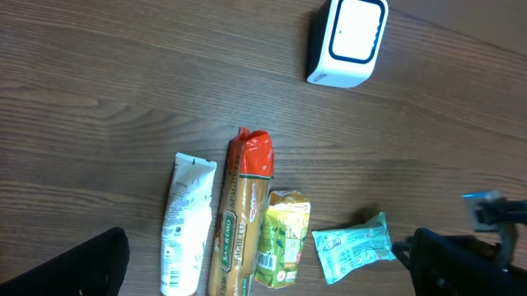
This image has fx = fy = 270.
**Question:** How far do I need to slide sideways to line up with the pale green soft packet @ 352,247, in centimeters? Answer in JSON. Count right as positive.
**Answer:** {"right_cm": 14.2}

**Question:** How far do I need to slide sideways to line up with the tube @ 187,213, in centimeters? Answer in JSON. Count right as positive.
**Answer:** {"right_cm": -10.2}

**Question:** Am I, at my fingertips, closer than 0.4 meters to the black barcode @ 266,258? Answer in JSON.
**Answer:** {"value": true}

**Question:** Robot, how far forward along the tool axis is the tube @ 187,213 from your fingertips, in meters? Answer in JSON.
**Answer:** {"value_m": 0.208}

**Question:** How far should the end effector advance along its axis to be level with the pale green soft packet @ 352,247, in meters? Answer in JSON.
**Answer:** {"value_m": 0.249}

